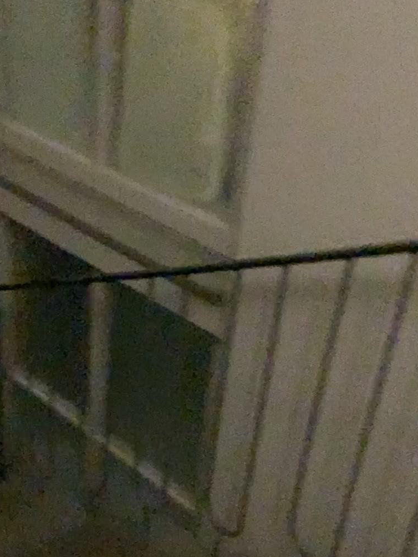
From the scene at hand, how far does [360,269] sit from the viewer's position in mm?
2205

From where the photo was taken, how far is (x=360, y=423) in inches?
92.3

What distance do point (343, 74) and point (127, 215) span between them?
116 centimetres

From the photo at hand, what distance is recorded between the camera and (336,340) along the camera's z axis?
90.9 inches

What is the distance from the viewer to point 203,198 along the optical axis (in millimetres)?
2805

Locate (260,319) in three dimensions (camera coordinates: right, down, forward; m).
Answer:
(0.15, 0.12, 2.51)

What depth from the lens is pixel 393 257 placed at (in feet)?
6.94

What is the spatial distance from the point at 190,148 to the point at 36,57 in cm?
75

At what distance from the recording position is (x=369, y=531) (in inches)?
96.9

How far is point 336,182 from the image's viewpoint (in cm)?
216

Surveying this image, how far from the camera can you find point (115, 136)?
9.97 feet

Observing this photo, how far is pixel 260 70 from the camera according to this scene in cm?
221

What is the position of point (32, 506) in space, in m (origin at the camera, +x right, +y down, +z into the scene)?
(-0.65, 0.84, 3.16)

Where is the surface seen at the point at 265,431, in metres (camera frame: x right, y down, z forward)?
(0.17, 0.46, 2.62)
